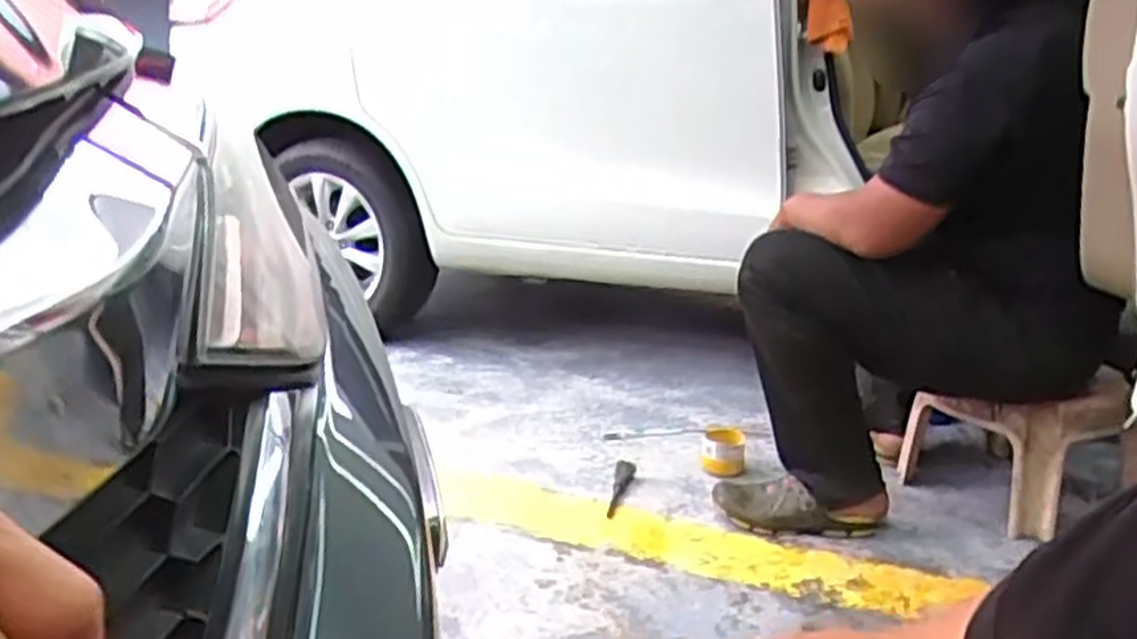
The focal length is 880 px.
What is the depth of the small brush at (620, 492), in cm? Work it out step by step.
Edges: (621, 460), (610, 519)
Actual span across the line of sight ≈ 11.4 cm
Span in pixels = √((621 - 610)² + (519 - 460)²) = 60 px
Depth = focal length · actual span / span in pixels = 880 · 11.4 / 60 = 167.2 cm
